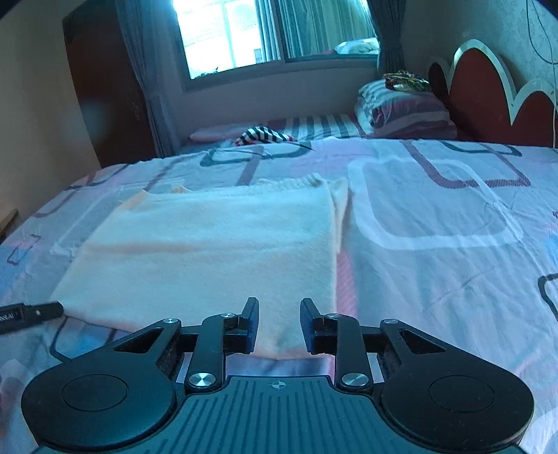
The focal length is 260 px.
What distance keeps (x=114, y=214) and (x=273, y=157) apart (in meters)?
0.33

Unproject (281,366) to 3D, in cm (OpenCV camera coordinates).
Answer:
(0.2, 9.3, 17.9)

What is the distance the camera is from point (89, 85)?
5.599ft

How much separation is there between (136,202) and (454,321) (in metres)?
0.51

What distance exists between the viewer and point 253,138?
3.336ft

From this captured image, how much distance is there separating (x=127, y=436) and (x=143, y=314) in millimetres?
226

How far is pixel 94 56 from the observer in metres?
1.51

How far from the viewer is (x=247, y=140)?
3.379ft

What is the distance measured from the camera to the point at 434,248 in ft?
0.82

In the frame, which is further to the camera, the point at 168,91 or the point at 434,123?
the point at 168,91

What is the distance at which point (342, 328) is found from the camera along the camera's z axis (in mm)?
85

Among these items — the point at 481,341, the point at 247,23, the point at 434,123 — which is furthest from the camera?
the point at 247,23

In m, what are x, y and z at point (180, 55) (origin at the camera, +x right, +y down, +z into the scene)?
(-0.835, -1.566, 1.678)

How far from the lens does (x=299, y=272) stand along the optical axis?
249 mm

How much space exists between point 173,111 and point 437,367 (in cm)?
239.7

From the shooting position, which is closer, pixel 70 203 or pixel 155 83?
pixel 70 203

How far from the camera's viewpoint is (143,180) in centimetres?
55.2

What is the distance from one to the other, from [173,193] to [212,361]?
434 mm

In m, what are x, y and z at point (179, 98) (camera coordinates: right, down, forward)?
(-0.843, -1.207, 1.860)

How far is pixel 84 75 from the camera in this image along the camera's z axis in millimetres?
1640

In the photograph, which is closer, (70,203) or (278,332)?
(278,332)

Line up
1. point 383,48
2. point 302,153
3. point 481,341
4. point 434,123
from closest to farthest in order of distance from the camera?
point 481,341 → point 302,153 → point 434,123 → point 383,48

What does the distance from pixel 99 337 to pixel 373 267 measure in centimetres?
29.3
